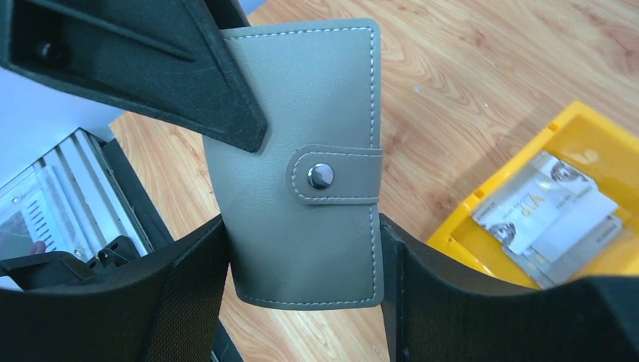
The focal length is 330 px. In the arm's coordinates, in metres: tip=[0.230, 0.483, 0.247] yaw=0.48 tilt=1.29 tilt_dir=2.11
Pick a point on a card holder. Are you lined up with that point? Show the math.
Card holder: pixel (296, 190)
Going straight down, the gripper lands at: (303, 221)
Gap right in the picture ~ 0.005 m, after correcting for the viewing angle (in raw pixels, the point is left of the landing spot)
Gap up in the picture ~ 0.002 m
Picture right, in the arm's axes = (cos(yaw), sin(yaw)) = (cos(0.48), sin(0.48)) = (0.887, 0.462)
Picture up, in the arm's axes = (-sin(yaw), cos(yaw)) = (-0.462, 0.887)
Move = gap right * picture right + gap up * picture up = 0.005 * (0.887, 0.462) + 0.002 * (-0.462, 0.887) = (0.004, 0.004) m
New position = tip + move = (0.230, 0.483) + (0.004, 0.004) = (0.234, 0.487) m
Distance to move = sqrt(0.004**2 + 0.004**2) = 0.006 m
Lined up (within 0.02 m)? 0.006 < 0.02, so yes
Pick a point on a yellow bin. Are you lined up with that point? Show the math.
Yellow bin: pixel (595, 146)
Going straight down, the gripper lands at: (303, 221)
Gap right in the picture ~ 0.227 m
Gap up in the picture ~ 0.103 m
Picture right, in the arm's axes = (cos(yaw), sin(yaw)) = (cos(0.48), sin(0.48)) = (0.887, 0.462)
Picture up, in the arm's axes = (-sin(yaw), cos(yaw)) = (-0.462, 0.887)
Move = gap right * picture right + gap up * picture up = 0.227 * (0.887, 0.462) + 0.103 * (-0.462, 0.887) = (0.154, 0.196) m
New position = tip + move = (0.230, 0.483) + (0.154, 0.196) = (0.384, 0.679) m
Distance to move = sqrt(0.154**2 + 0.196**2) = 0.249 m
Lined up (within 0.02 m)? 0.249 >= 0.02, so no
